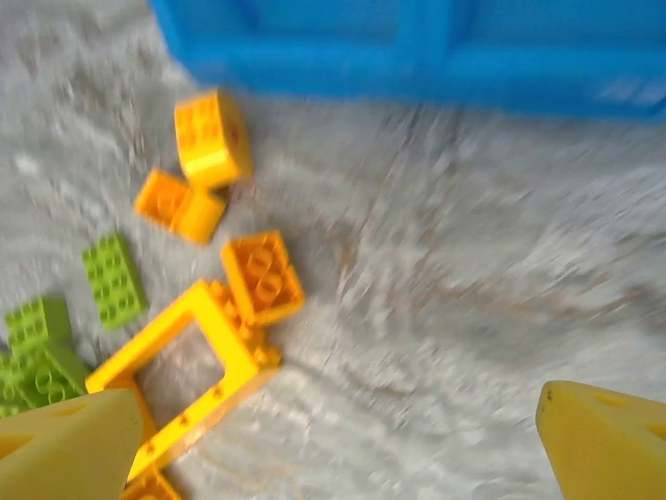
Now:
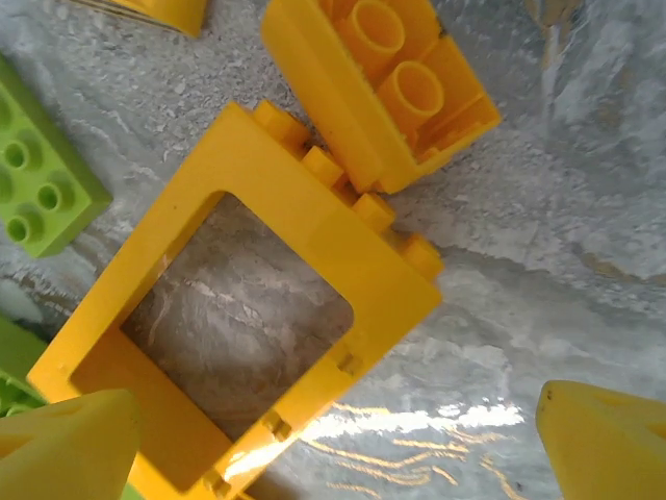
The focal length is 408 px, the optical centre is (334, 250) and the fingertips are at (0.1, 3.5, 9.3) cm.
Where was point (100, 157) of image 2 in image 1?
[151, 288]
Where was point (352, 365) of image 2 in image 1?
[218, 394]
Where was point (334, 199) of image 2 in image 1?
[227, 324]
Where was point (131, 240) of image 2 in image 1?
[150, 326]
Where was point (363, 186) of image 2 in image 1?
[243, 321]
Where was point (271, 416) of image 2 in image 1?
[180, 416]
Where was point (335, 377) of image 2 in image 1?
[211, 400]
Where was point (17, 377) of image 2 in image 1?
[78, 384]
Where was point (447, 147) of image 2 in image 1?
[272, 312]
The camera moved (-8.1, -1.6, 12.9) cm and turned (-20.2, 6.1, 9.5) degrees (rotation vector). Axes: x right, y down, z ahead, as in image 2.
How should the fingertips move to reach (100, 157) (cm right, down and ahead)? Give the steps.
In image 1: (151, 288)
Lens distortion: small, but the shift is too small to rely on once the turn is undone
Estimated depth ≈ 13.2 cm
Right of the camera = (x - centre x) × depth / focal length = (100 - 334) × 13.2 / 408 = -7.6 cm
Down from the camera = (y - centre y) × depth / focal length = (157 - 250) × 13.2 / 408 = -3.0 cm
Offset = (right, down, depth) - fingertips = (-7.6, -3.0, 13.2) - (0.1, 3.5, 9.3) = (-7.7, -6.5, 3.9) cm
Between the fingers? no
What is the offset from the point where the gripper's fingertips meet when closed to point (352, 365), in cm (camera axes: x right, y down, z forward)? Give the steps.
In image 1: (218, 394)
Lens distortion: small
Corrected for the turn = (218, 394) rotated by (20.2, -6.1, -9.5) degrees = (192, 267)
Parallax in x = 192 - 352 = -160 px
Pixels from centre = 192 - 334 = -142 px
Depth = (focal length × move right - pixels from centre × move ahead) / parallax = (408 × (-8.1) - (-142) × 12.9) / (-160) = (-3304.8 - (-1831.8)) / (-160) = -1473 / (-160) = 9.2 cm
Right of the camera = (x - centre x) × depth / focal length = (352 - 334) × 9.2 / 408 = 0.4 cm
Down from the camera = (y - centre y) × depth / focal length = (365 - 250) × 9.2 / 408 = 2.6 cm
Offset = (right, down, depth) - fingertips = (0.4, 2.6, 9.2) - (0.1, 3.5, 9.3) = (0.3, -0.9, -0.1) cm
Between the fingers? yes
